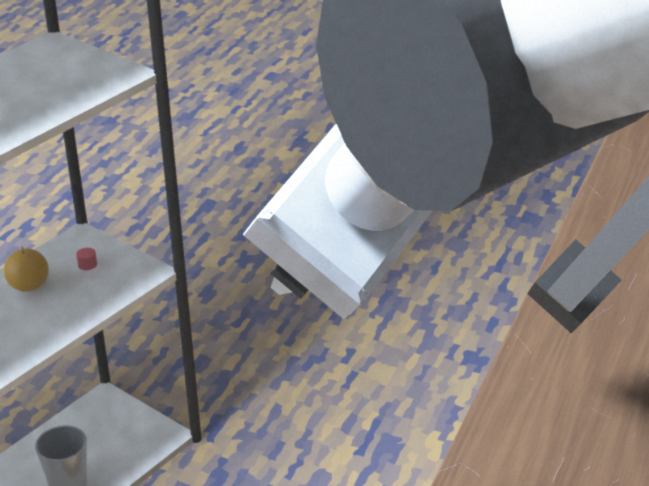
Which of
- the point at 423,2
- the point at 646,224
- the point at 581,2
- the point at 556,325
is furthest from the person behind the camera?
the point at 556,325

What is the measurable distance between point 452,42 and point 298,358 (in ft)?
5.772

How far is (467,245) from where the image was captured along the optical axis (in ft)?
7.901

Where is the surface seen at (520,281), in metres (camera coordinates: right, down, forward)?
(0.348, 0.068, 2.313)

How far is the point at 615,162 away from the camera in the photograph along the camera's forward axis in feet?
3.413

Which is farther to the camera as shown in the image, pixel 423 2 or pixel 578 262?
pixel 578 262

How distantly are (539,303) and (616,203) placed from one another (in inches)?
9.44

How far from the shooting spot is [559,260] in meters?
0.754

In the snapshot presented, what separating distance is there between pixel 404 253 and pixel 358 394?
399 mm

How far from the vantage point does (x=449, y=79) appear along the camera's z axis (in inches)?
16.41

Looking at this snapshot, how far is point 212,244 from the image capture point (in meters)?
2.424

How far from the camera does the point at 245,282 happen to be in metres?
2.324

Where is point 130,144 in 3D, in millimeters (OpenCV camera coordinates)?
(-407, -207, 2731)

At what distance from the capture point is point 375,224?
22.05 inches

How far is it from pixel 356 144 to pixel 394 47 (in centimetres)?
5.0

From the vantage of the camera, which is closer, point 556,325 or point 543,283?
point 543,283

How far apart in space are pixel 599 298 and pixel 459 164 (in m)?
0.344

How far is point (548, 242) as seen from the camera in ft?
7.908

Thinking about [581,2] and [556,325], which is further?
[556,325]

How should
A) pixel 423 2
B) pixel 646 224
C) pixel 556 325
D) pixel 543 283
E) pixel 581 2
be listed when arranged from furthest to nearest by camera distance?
1. pixel 556 325
2. pixel 543 283
3. pixel 646 224
4. pixel 423 2
5. pixel 581 2

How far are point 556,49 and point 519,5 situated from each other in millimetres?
20

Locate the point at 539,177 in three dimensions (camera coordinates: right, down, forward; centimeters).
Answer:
(42.9, -13.0, 259.7)

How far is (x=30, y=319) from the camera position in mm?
1725
